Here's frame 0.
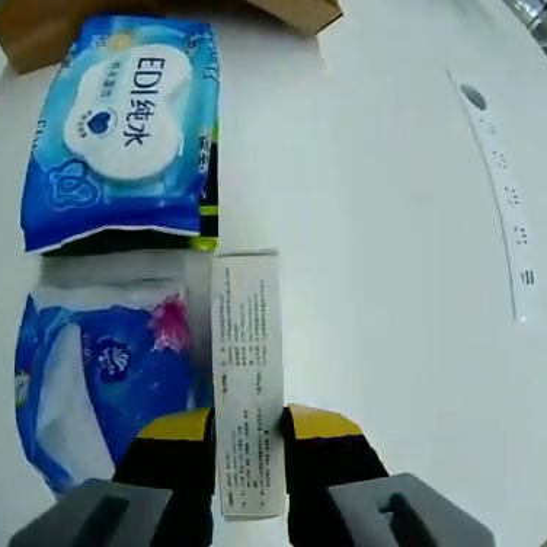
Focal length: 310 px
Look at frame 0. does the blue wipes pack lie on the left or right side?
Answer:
left
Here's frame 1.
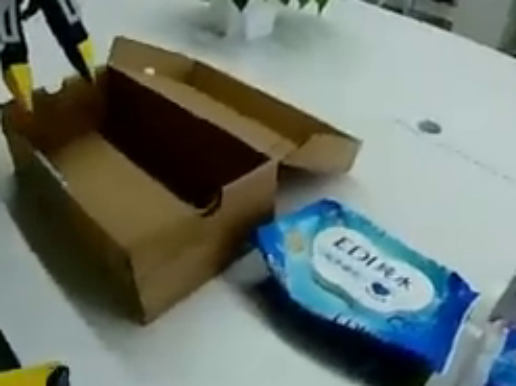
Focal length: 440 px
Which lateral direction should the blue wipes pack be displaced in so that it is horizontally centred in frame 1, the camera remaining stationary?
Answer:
left
